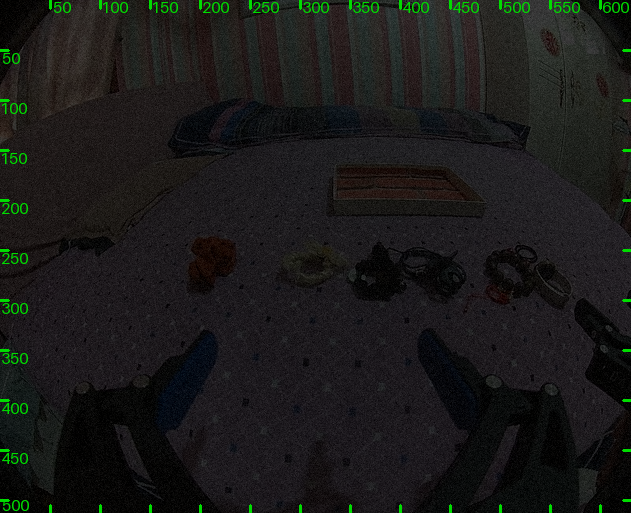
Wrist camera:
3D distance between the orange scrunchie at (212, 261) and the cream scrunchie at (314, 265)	0.143 meters
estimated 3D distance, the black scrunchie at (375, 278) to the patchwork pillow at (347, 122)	1.073 meters
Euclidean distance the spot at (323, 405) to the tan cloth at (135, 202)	0.822 meters
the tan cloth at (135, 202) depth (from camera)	0.632 meters
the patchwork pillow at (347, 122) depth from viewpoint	1.105 meters
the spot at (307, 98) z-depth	1.567 meters
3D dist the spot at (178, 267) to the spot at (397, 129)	1.190 meters
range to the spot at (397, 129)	1.083 meters
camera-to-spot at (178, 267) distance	0.372 meters
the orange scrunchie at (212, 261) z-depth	0.303 meters
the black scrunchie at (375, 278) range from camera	0.319 meters
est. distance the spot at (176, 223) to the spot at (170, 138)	1.032 meters
